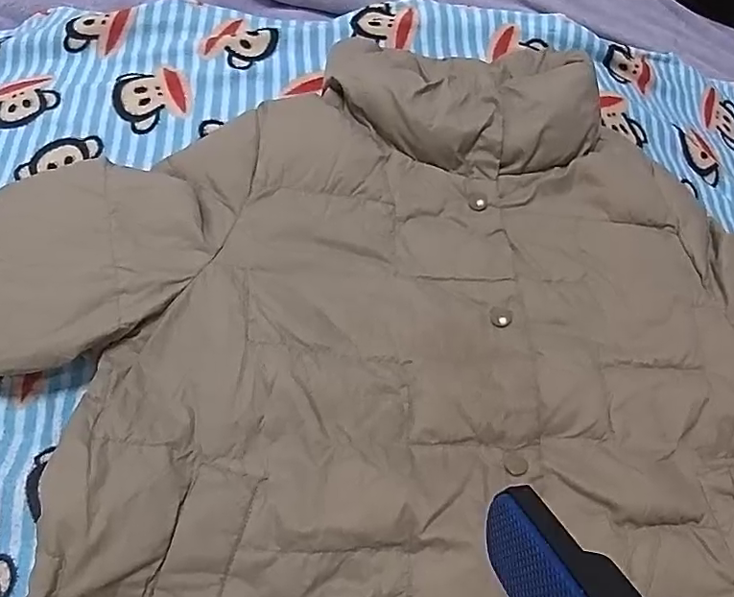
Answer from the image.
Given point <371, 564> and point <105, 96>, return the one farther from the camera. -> Point <105, 96>
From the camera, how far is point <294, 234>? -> 40.3 centimeters
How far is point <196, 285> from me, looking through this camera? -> 36.9 centimeters
